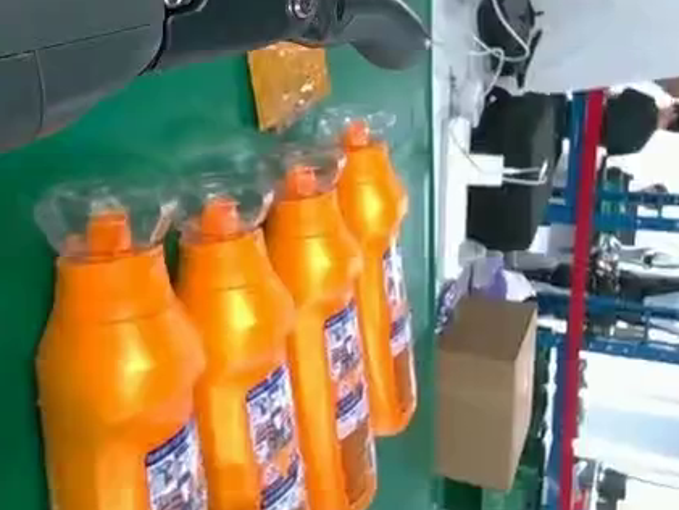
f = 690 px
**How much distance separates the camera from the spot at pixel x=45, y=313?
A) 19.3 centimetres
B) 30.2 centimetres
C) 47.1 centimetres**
B)

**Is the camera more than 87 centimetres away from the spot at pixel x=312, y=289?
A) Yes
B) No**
B)

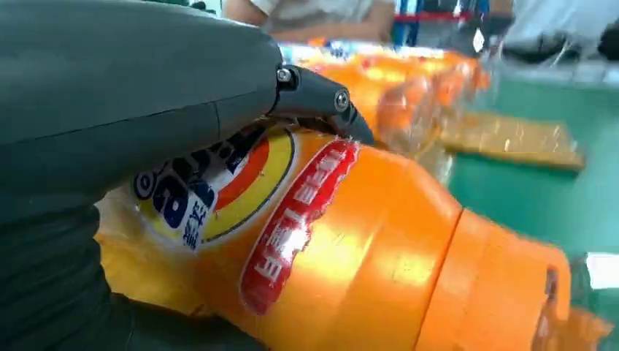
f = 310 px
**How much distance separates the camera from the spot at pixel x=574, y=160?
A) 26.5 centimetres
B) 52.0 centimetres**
A)

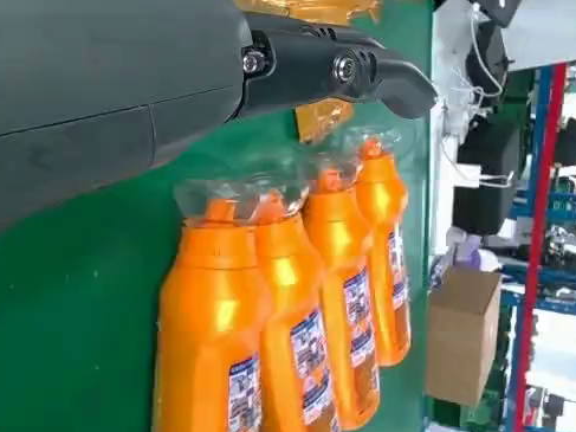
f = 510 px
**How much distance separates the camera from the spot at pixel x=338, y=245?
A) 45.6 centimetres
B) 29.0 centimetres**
A)

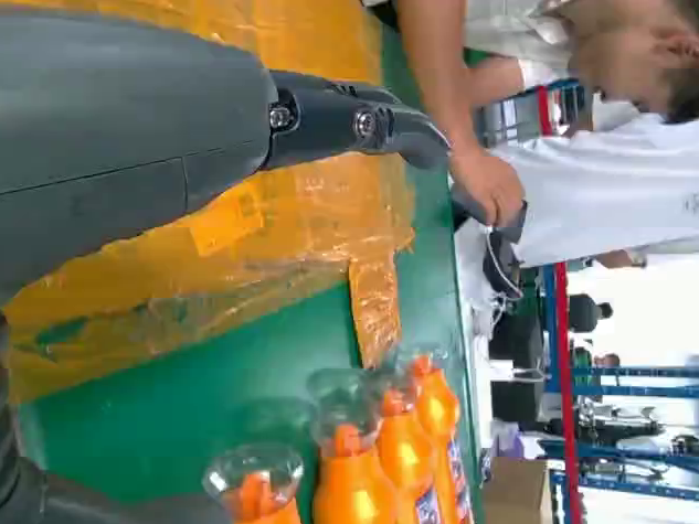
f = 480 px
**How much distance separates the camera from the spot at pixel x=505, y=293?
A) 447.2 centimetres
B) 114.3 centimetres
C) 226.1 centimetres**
B)

